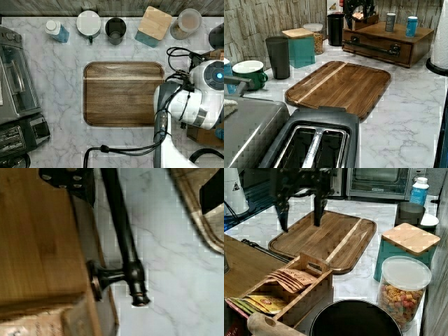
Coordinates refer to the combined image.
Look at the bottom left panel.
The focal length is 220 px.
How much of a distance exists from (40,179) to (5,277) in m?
0.12

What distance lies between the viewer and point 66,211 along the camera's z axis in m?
0.23

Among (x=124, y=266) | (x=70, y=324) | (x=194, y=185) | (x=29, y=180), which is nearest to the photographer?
(x=70, y=324)

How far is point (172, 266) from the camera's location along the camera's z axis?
344 millimetres

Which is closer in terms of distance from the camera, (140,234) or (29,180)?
(29,180)

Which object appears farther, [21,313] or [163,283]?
[163,283]

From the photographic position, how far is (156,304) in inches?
13.70

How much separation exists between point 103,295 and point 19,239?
0.12m

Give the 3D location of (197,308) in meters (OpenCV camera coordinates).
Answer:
(0.132, 0.087, 0.341)

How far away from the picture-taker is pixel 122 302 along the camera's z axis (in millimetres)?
354

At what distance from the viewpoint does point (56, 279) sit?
23.6 cm

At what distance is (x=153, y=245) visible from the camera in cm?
34.7

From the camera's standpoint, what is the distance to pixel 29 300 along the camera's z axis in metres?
0.24

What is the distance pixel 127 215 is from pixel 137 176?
0.11m

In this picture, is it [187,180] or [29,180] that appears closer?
[29,180]

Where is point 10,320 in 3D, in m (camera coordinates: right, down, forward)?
(-0.090, 0.061, 0.190)

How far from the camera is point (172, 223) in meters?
0.34

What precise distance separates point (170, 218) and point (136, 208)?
0.183 feet

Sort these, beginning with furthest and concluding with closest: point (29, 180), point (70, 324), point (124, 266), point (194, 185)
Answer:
1. point (194, 185)
2. point (124, 266)
3. point (29, 180)
4. point (70, 324)

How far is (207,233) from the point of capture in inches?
12.64

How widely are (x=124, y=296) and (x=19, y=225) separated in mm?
196

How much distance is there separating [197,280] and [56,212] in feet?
0.78

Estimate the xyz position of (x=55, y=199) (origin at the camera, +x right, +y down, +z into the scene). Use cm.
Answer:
(-6.2, -5.8, 23.5)
